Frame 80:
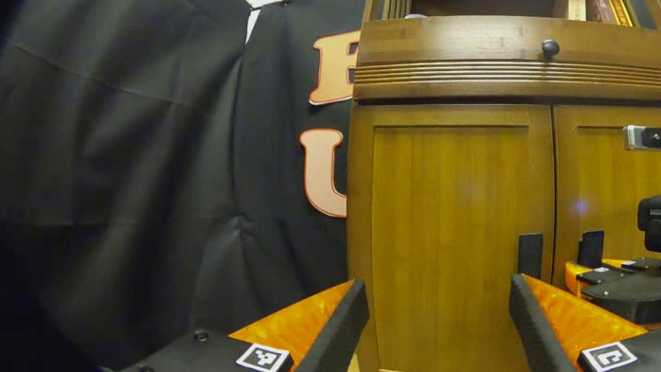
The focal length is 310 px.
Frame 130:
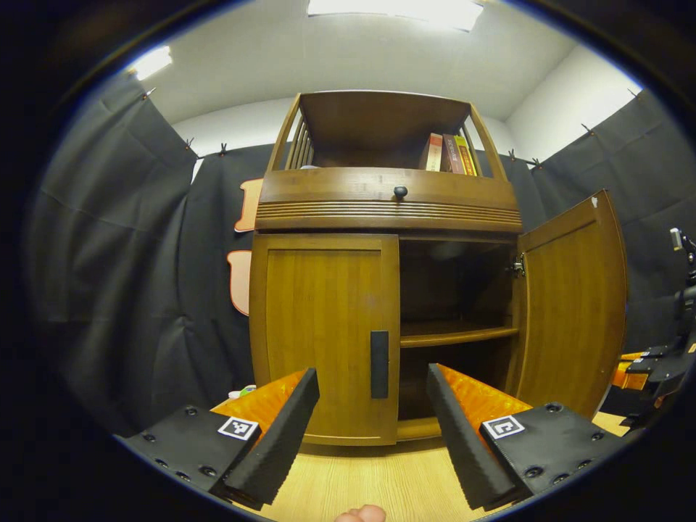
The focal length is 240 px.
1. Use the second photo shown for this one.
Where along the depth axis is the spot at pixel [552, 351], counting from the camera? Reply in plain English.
The photo places the spot at pixel [552, 351] at a depth of 11 inches.
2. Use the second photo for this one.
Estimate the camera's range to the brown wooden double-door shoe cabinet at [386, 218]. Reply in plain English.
The depth of the brown wooden double-door shoe cabinet at [386, 218] is 17 inches.
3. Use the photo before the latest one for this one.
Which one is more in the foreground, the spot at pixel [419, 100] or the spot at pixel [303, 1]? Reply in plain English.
Comparing the spot at pixel [419, 100] and the spot at pixel [303, 1], the smaller distance from the camera belongs to the spot at pixel [419, 100].
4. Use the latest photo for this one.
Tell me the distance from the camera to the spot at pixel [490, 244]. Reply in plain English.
The spot at pixel [490, 244] lies at roughly 17 inches from the camera.
